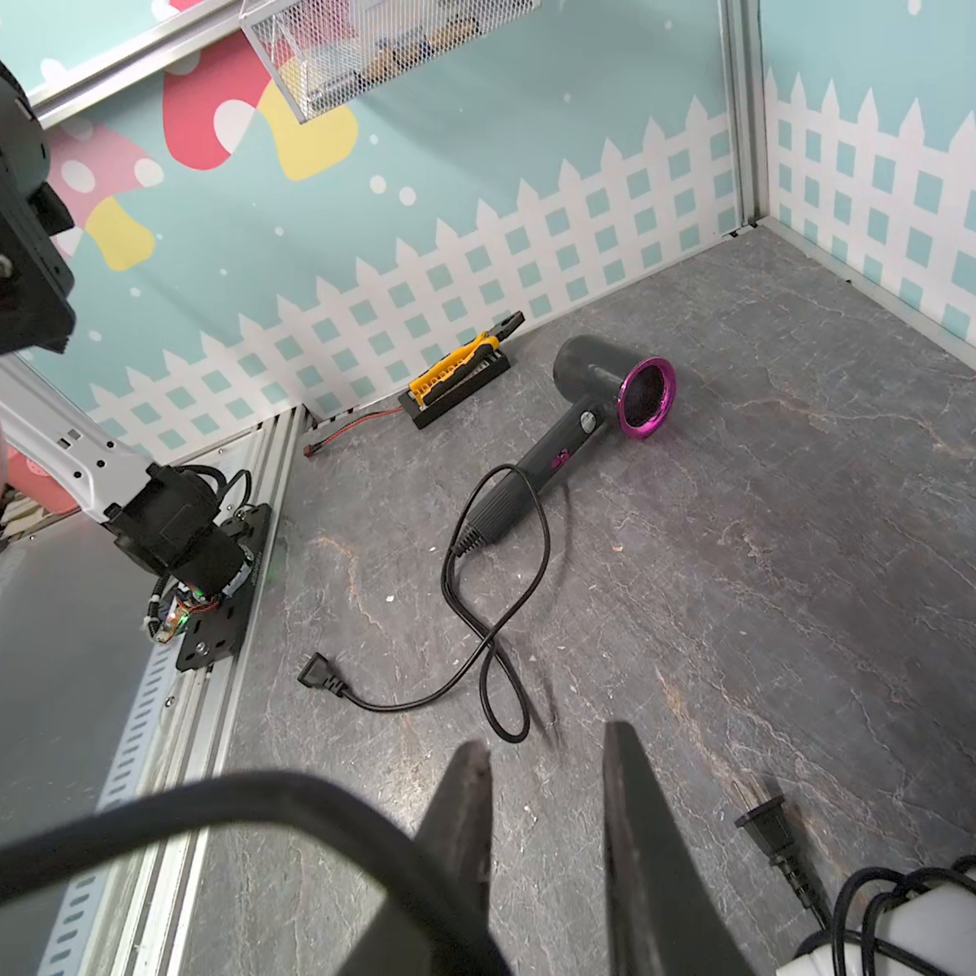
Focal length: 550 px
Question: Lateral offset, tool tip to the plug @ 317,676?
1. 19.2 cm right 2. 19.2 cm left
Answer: 2.

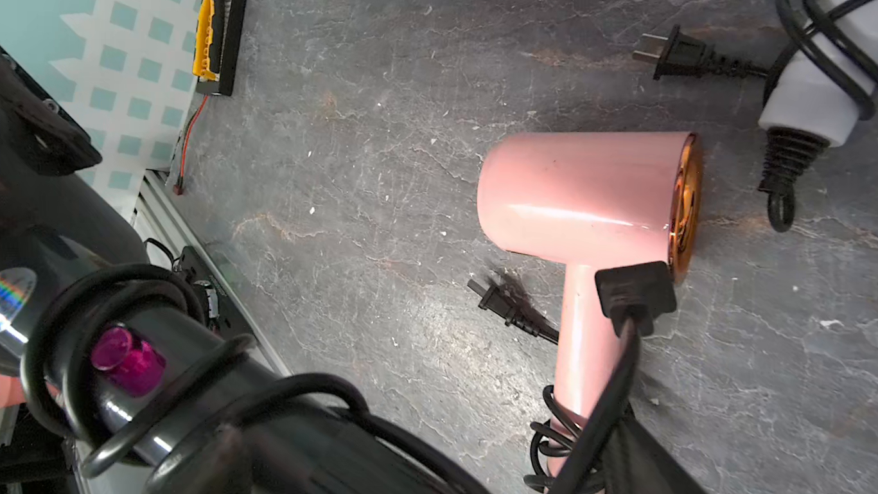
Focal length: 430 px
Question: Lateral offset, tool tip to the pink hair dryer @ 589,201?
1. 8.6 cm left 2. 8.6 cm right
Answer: 2.

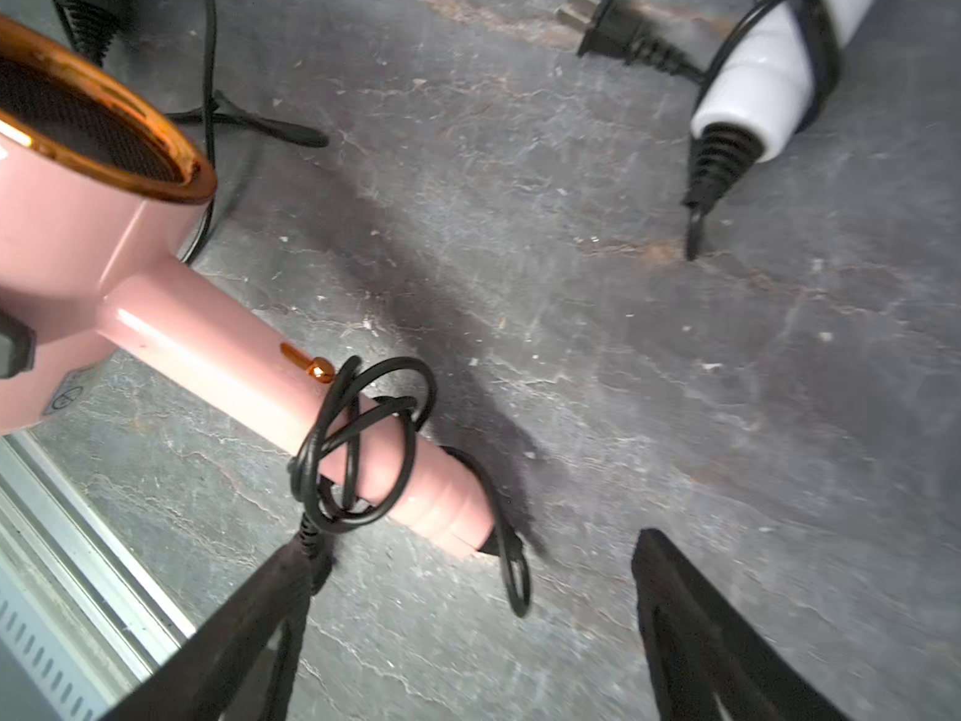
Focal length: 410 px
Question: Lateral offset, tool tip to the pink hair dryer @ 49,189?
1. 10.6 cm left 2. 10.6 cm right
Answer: 1.

